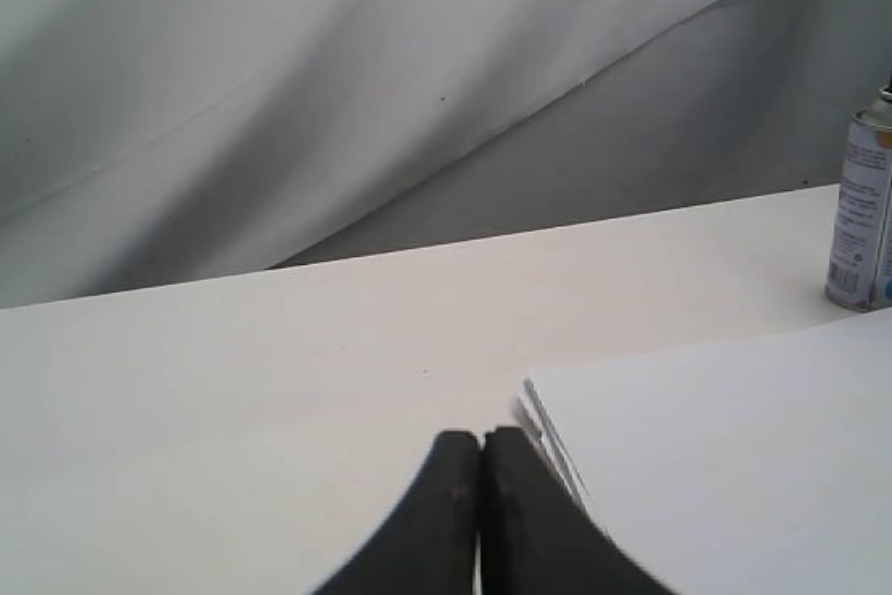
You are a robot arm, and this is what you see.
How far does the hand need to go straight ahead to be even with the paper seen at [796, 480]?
24.9 cm
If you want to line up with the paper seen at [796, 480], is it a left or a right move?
Right
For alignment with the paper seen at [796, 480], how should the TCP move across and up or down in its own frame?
Right by 16.2 cm and down by 15.4 cm
